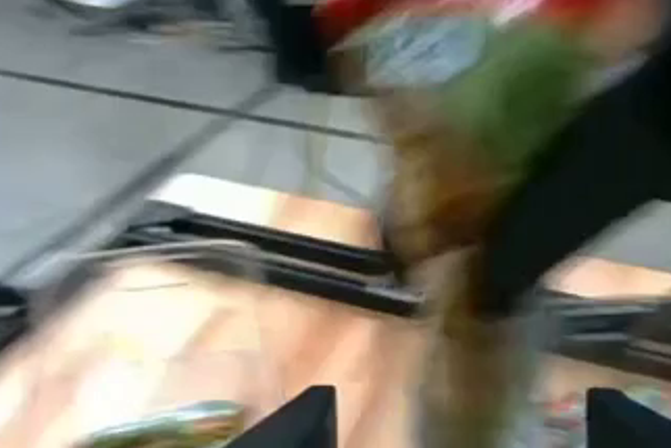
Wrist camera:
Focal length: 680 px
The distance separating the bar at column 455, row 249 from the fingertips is 3 cm.
